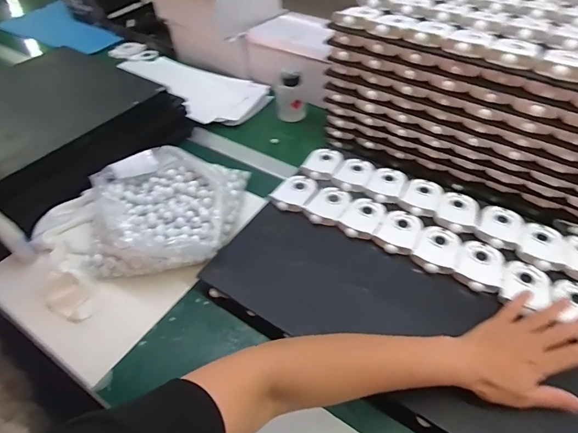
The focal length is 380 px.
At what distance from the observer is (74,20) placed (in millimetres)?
1368

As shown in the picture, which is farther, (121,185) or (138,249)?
(121,185)

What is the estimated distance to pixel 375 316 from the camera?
0.506m

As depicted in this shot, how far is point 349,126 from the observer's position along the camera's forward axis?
2.441ft

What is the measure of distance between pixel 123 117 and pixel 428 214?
0.558 meters

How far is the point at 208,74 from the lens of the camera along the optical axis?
0.985 m

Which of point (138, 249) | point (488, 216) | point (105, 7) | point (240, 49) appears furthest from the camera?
point (105, 7)

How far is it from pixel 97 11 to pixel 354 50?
109.8 centimetres

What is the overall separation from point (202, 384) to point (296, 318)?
220mm

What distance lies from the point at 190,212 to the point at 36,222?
25.1cm

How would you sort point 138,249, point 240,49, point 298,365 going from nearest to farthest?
point 298,365 < point 138,249 < point 240,49

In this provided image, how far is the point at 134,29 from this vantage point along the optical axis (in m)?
1.291

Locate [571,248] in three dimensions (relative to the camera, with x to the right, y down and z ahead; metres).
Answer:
(0.406, 0.046, 0.548)

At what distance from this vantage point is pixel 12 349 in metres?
0.759

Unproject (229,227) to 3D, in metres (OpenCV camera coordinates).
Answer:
(-0.097, 0.018, 0.613)

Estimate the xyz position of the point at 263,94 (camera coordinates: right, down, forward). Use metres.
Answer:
(-0.064, -0.300, 0.933)

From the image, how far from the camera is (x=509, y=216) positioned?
1.955ft

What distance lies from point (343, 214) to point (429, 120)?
0.215 m

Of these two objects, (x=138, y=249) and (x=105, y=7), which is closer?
(x=138, y=249)

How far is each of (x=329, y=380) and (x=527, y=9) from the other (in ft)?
2.087

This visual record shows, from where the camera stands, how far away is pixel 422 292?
518 millimetres

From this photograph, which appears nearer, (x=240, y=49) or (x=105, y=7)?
(x=240, y=49)

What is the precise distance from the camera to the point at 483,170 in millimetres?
651
